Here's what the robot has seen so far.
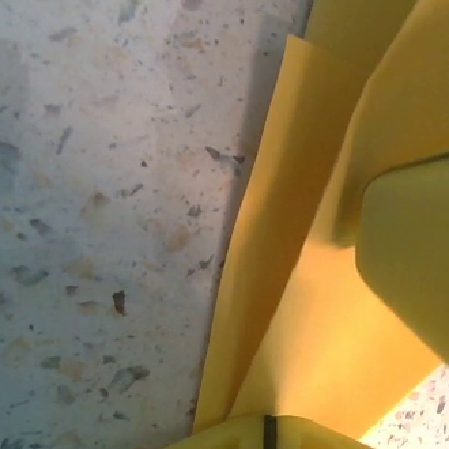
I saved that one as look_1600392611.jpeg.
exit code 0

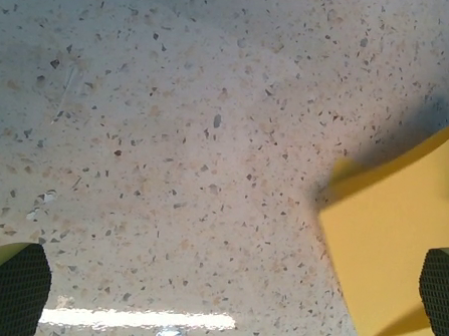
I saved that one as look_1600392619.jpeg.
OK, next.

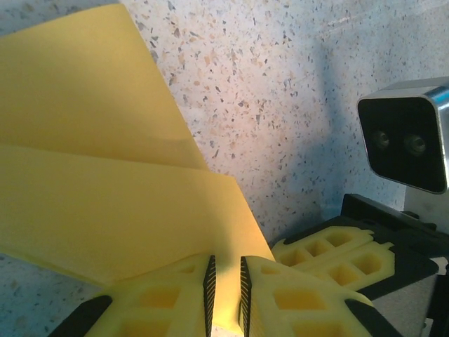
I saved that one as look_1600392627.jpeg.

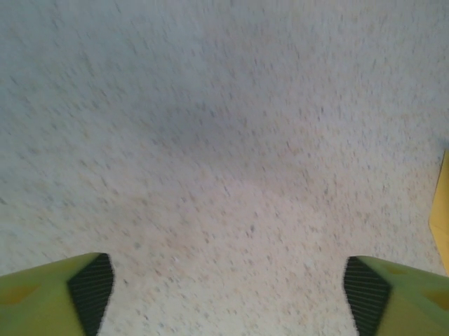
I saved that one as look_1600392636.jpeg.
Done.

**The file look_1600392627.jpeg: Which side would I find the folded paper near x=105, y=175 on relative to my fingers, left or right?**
left

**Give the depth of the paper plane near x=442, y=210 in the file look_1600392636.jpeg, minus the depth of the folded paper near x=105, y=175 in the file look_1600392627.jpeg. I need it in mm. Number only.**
237

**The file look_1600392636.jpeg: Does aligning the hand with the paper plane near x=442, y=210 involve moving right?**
Yes.

